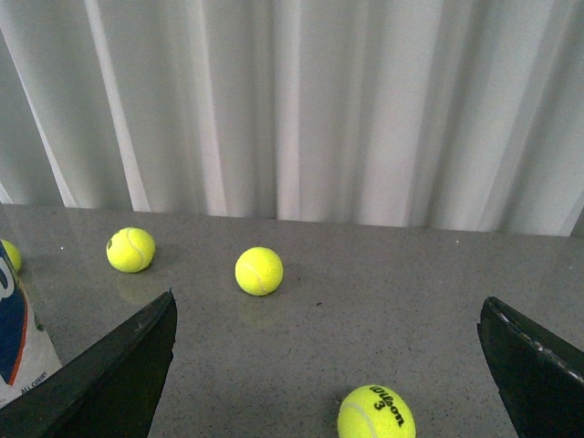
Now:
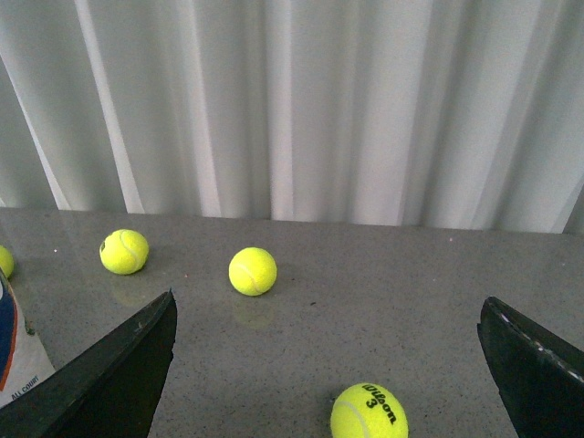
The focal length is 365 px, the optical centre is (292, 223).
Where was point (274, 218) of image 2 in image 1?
[280, 218]
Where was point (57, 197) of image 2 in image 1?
[63, 195]
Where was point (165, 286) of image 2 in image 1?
[170, 285]
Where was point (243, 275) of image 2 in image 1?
[249, 274]
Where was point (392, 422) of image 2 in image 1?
[400, 425]
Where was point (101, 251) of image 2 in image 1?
[108, 249]
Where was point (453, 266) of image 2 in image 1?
[459, 268]
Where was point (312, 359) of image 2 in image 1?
[318, 360]
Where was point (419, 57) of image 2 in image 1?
[428, 58]
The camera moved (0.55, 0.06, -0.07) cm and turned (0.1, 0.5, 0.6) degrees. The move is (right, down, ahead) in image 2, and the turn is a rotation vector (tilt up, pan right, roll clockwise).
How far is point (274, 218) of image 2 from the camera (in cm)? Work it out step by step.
Same point in image 1: (280, 218)
Lens distortion: small
Corrected for the turn = (280, 218) rotated by (-0.1, -0.5, -0.6) degrees = (277, 219)
Shift in x = 277 - 274 = 3 px, too small to triangulate
Depth ≈ 73.9 cm
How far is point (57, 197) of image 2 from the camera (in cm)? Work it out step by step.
Same point in image 1: (63, 195)
Lens distortion: small
Corrected for the turn = (63, 195) rotated by (-0.1, -0.5, -0.6) degrees = (58, 198)
Shift in x = 58 - 57 = 1 px, too small to triangulate
Depth ≈ 74.5 cm
